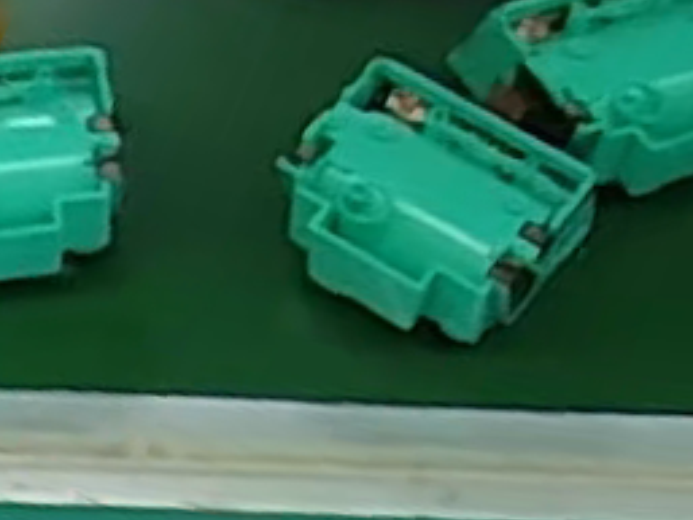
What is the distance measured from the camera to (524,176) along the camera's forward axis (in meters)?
0.48

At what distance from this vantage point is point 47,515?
0.44 metres

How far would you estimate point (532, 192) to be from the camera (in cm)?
47.5

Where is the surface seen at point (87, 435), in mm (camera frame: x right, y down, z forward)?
(-71, 48, 453)

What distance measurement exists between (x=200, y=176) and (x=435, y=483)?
0.12 metres

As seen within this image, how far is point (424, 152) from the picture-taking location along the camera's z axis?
0.48 m

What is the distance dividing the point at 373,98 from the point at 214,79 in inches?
2.43

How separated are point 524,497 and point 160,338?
0.372ft

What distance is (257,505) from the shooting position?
17.44 inches

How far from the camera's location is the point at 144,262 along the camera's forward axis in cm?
49.5

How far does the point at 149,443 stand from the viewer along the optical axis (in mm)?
452

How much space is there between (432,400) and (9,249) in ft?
0.41

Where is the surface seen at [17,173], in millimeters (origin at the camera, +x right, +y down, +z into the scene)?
(-91, -24, 460)

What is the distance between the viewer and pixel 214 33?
54.8 cm

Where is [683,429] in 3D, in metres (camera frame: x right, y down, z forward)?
(0.092, 0.047, 0.469)

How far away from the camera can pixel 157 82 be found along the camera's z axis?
1.756ft
